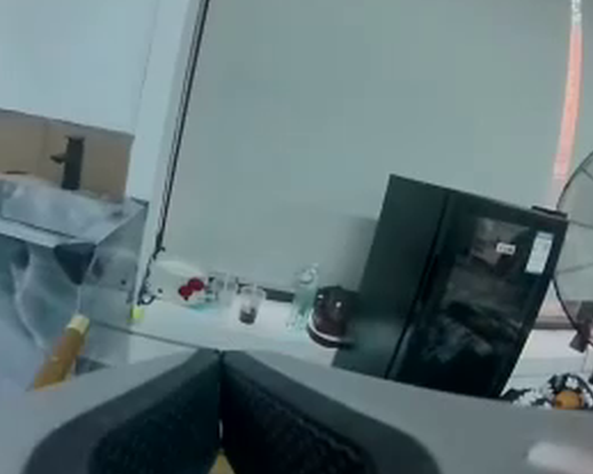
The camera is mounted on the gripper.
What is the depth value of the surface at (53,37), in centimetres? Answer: 84.4cm
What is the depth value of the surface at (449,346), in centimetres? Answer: 91.1cm
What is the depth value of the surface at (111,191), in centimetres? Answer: 99.7cm
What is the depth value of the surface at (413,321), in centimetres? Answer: 88.1cm
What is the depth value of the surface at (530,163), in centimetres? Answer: 152.7cm
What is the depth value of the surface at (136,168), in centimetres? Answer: 101.1cm
